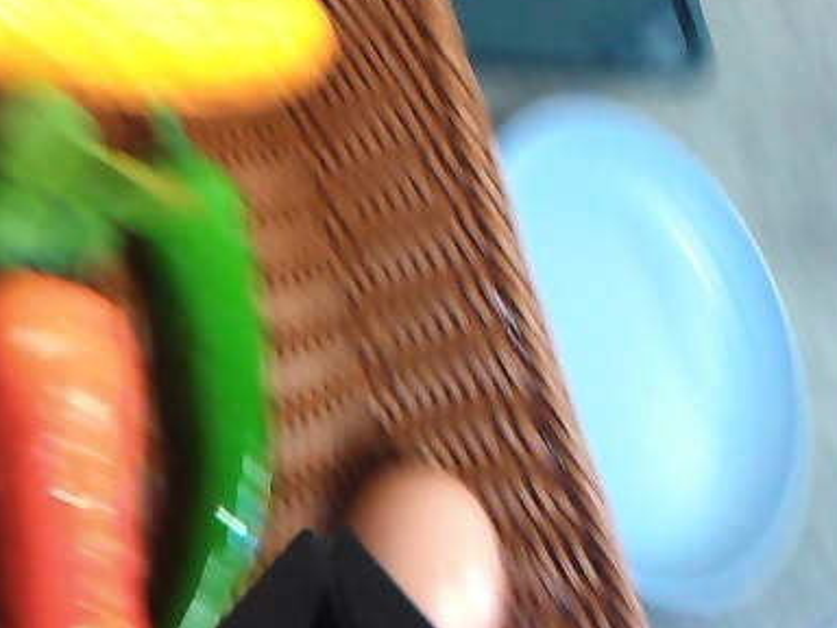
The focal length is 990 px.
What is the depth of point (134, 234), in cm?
26.9
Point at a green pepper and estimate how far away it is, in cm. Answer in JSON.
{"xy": [35, 153], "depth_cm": 22.0}
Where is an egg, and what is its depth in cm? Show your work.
Pixel: (419, 517)
Opposite edges: (380, 474), (503, 618)
Apparent size = sqrt((503 - 380)**2 + (618 - 474)**2) = 189 px
Physical size ~ 5.3 cm
Depth = focal length * physical size / apparent size = 990 * 5.3 / 189 = 27.8 cm
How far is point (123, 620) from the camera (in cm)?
22.5
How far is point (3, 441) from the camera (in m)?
0.220
